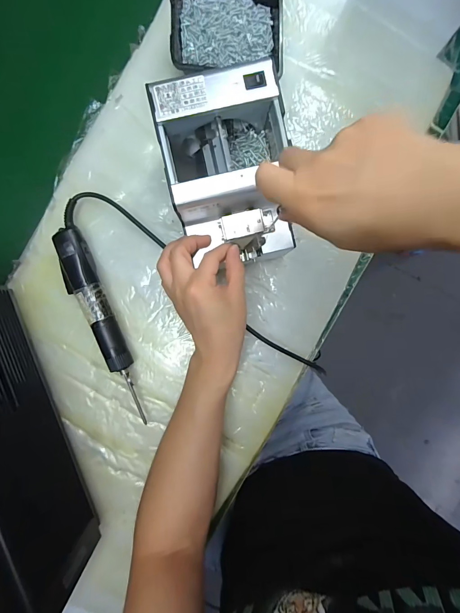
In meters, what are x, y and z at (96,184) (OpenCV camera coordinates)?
(-0.183, -0.168, 0.433)

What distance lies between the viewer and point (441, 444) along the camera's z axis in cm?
126.7

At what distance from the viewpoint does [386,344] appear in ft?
4.421

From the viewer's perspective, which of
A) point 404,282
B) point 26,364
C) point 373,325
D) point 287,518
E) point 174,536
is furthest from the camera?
point 373,325

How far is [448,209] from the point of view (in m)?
0.164

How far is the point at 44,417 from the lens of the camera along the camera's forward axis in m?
0.389

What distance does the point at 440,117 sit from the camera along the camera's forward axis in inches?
17.87

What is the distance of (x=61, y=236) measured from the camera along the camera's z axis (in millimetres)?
412

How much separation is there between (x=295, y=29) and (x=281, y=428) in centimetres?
62.7

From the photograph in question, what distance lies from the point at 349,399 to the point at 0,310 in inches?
54.87

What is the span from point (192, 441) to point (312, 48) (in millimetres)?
547

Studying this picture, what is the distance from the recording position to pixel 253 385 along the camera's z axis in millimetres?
447

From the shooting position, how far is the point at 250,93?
0.300 meters

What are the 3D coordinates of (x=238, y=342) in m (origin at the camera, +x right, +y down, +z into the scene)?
(0.009, 0.038, 0.332)

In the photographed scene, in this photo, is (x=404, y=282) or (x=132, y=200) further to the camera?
(x=404, y=282)

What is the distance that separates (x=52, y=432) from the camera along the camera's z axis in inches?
15.53

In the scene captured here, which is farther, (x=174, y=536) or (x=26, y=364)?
(x=26, y=364)

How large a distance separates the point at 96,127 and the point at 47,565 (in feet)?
1.729

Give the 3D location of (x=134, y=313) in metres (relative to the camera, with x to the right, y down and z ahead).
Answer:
(-0.135, 0.010, 0.444)

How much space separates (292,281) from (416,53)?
377mm

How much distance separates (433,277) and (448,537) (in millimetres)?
1018

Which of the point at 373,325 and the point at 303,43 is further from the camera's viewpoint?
the point at 373,325

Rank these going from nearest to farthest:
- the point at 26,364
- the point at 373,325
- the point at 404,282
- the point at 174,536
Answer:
the point at 174,536 → the point at 26,364 → the point at 404,282 → the point at 373,325
